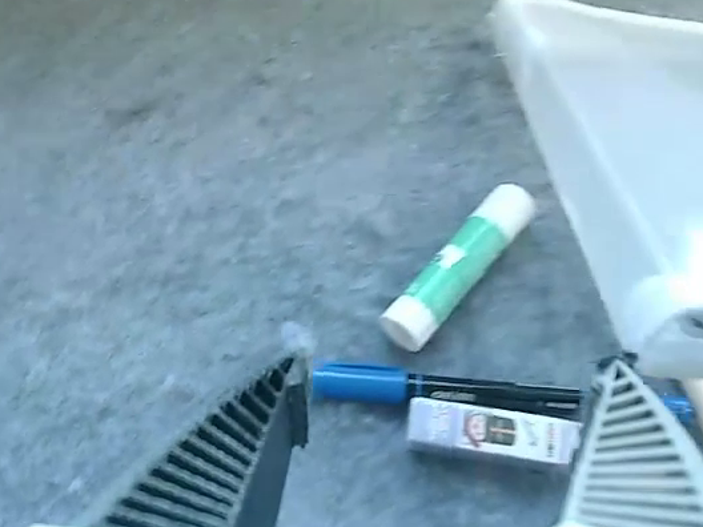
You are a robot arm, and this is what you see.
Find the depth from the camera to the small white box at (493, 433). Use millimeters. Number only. 209
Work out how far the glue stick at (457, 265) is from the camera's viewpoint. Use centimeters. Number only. 24.0
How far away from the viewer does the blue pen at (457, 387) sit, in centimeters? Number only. 22.5
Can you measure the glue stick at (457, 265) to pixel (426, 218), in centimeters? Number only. 4.1
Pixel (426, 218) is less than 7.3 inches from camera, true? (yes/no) No
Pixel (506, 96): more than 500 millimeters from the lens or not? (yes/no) No
